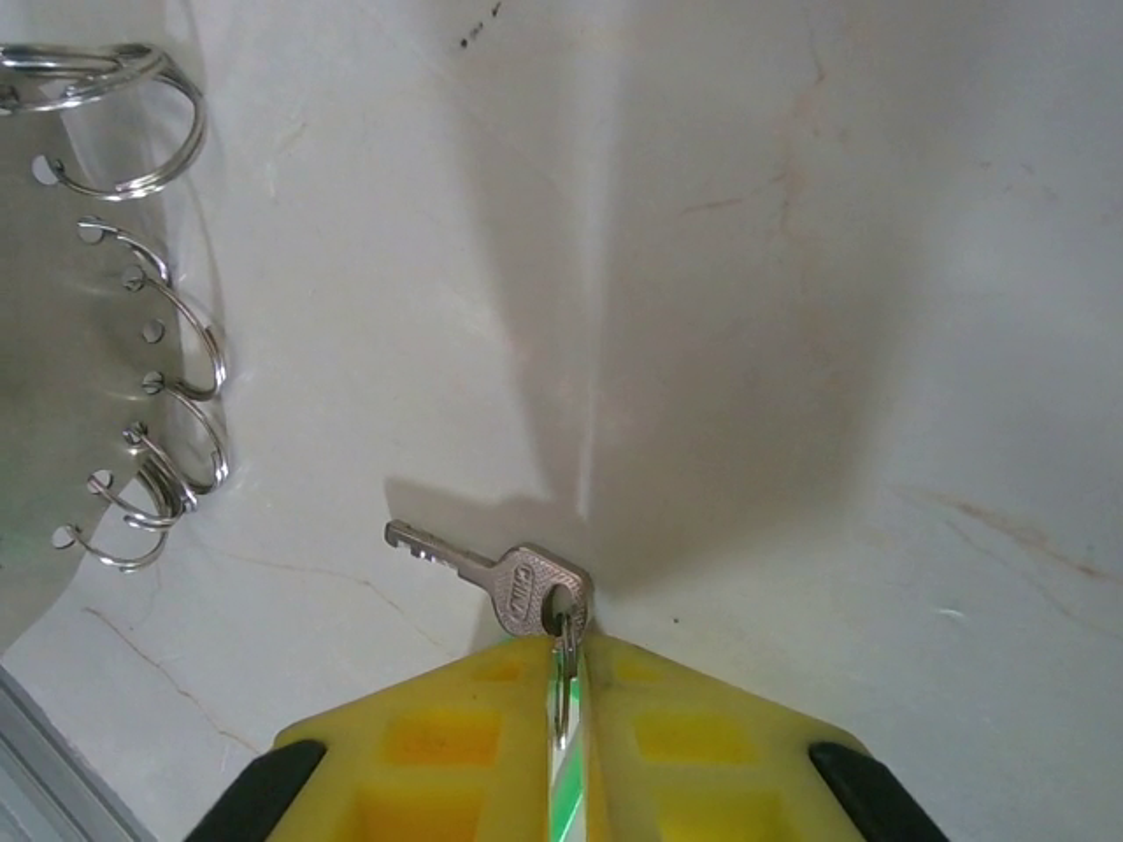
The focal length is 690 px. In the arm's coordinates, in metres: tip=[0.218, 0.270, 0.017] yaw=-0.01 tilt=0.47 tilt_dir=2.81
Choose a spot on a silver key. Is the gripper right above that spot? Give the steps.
Silver key: at (511, 576)
Spot straight below the gripper: (587, 641)
Offset right in the picture ≈ -0.011 m
Offset up in the picture ≈ 0.009 m
Picture right, in the arm's axes = (cos(yaw), sin(yaw)) = (cos(-0.01), sin(-0.01)) = (1.000, -0.010)
Picture up, in the arm's axes = (-sin(yaw), cos(yaw)) = (0.010, 1.000)
Move = offset right * picture right + offset up * picture up = -0.011 * (1.000, -0.010) + 0.009 * (0.010, 1.000) = (-0.011, 0.009) m
Goal = tip + move = (0.218, 0.270) + (-0.011, 0.009) = (0.207, 0.279) m
Length of the move = sqrt((-0.011)^2 + 0.009^2) = 0.014 m
Lined up (within 0.02 m)? 0.014 < 0.02, so yes
